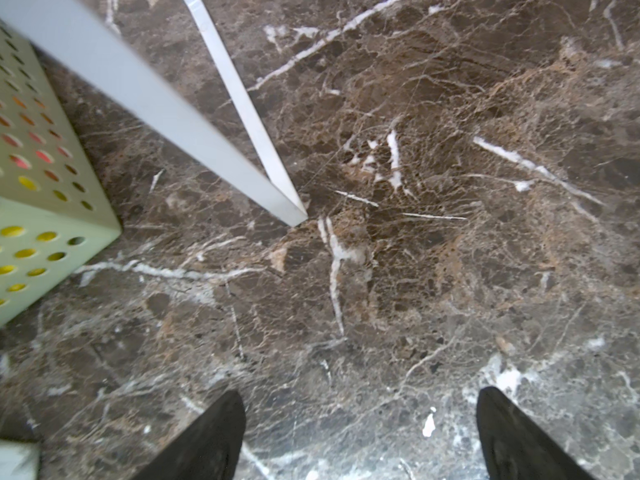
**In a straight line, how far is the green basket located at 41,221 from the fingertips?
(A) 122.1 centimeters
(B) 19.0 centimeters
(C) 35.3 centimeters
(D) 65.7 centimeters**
B

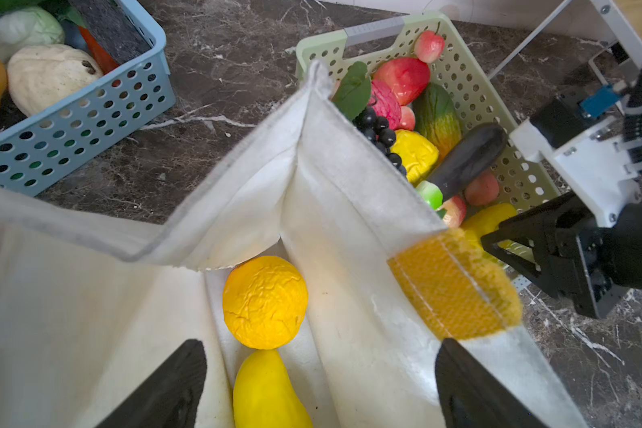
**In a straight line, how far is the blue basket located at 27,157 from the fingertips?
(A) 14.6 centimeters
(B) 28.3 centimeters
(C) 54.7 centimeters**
B

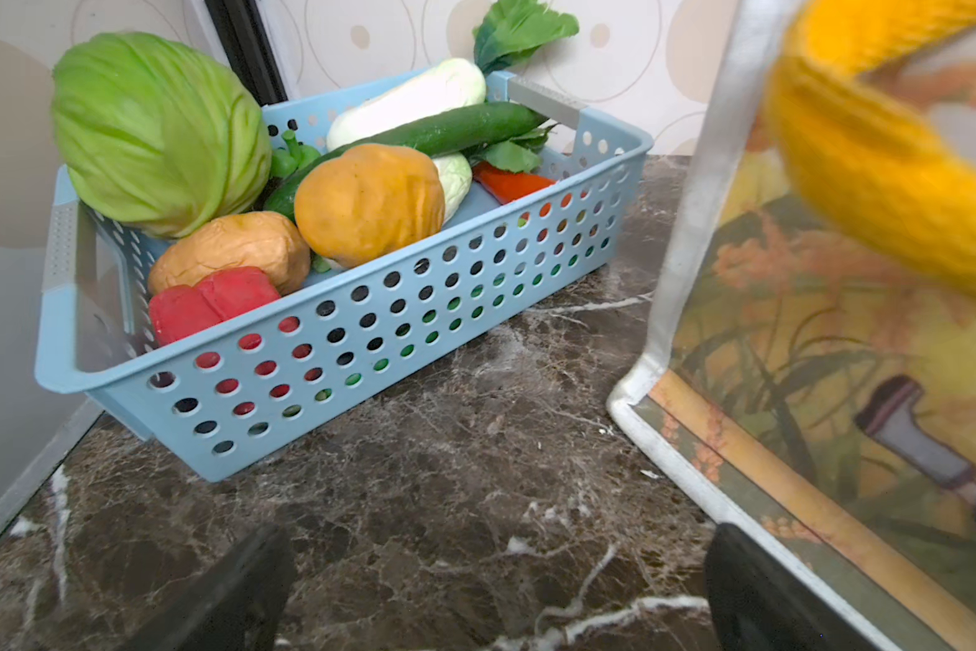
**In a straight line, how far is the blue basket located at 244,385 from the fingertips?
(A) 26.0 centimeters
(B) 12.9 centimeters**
B

